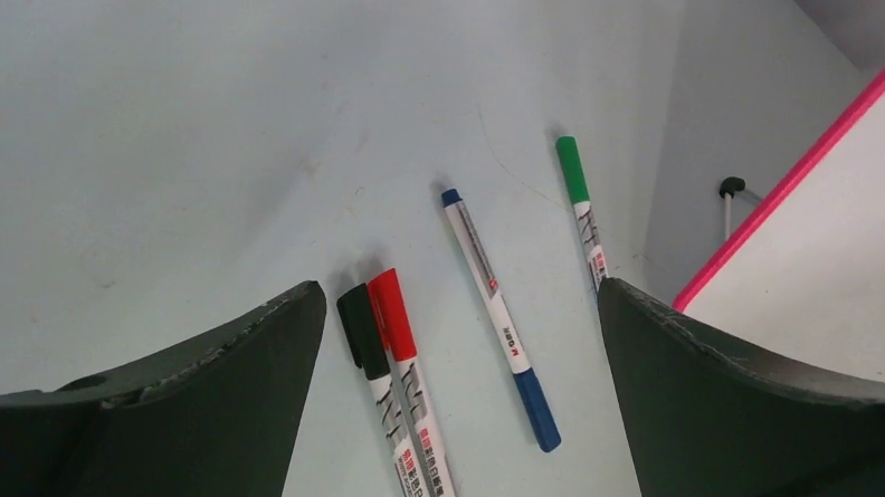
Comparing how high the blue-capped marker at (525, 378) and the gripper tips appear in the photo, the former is lower.
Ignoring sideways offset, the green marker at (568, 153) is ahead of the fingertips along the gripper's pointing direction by 5.7 in.
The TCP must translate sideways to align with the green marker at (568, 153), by 2.5 in to the right.
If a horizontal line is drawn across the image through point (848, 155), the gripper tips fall below it.
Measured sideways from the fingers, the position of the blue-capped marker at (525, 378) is 1.3 in to the right.
